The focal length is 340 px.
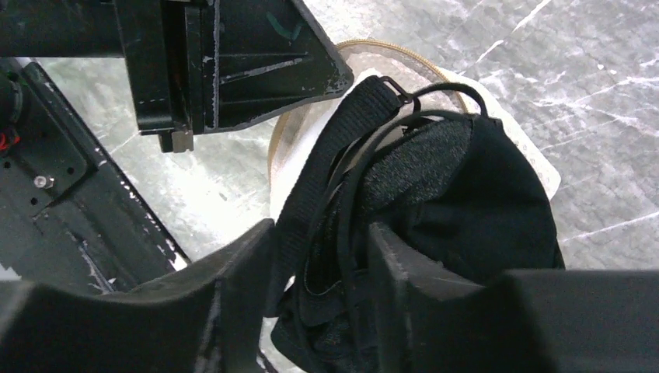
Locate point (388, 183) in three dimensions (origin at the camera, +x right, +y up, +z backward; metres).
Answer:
(0.021, 0.001, -0.136)

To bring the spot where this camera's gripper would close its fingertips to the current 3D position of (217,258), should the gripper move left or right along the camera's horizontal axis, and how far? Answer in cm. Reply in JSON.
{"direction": "left", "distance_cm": 2.8}

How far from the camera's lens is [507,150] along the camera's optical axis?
13.2 cm

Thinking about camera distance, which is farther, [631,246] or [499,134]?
[631,246]

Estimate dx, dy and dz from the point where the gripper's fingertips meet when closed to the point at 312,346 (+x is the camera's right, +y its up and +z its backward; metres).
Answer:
(-0.006, -0.062, -0.019)

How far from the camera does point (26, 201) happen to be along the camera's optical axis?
11.20 inches

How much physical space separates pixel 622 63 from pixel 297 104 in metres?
0.28

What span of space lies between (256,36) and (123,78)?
0.23 metres

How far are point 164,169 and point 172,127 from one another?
0.20 metres

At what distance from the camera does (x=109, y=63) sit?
0.29 metres

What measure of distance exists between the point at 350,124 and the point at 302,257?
0.200 feet

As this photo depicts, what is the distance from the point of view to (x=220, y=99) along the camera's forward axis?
0.13 metres

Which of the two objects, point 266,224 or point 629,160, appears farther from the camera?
point 629,160

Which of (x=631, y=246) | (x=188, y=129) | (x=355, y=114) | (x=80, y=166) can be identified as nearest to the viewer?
(x=188, y=129)

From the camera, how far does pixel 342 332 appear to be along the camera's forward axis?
0.544 feet

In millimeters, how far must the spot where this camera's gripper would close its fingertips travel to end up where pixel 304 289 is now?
30

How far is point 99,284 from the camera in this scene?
0.907 feet

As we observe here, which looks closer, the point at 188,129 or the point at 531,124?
the point at 188,129

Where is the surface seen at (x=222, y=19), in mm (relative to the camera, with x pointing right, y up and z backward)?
(-40, 58, -118)

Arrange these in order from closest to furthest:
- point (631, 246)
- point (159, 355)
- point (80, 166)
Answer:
point (159, 355) → point (631, 246) → point (80, 166)

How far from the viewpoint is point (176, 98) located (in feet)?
0.37

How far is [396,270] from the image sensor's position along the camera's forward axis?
0.09 metres

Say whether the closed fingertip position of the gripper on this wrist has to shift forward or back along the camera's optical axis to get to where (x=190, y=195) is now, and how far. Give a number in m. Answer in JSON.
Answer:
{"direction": "forward", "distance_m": 0.134}

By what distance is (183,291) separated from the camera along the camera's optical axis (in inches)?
2.75

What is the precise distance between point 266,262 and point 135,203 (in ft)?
0.69

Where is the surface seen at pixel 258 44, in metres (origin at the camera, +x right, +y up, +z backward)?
(-0.030, 0.055, -0.131)

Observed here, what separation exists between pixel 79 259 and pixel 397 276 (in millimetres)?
305
